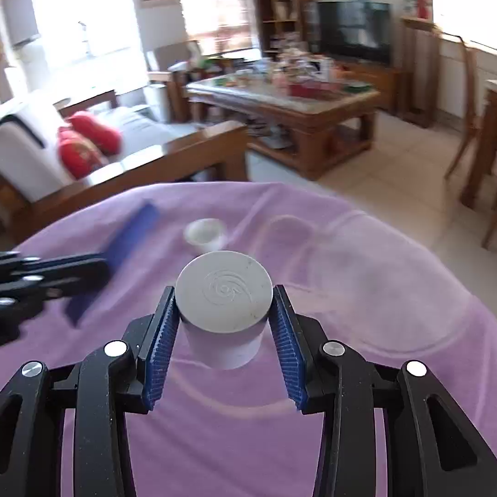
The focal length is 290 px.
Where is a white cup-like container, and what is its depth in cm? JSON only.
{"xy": [222, 290], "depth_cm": 10.6}
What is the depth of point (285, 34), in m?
3.142
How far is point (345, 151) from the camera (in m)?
1.691
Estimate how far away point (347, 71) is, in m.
1.654
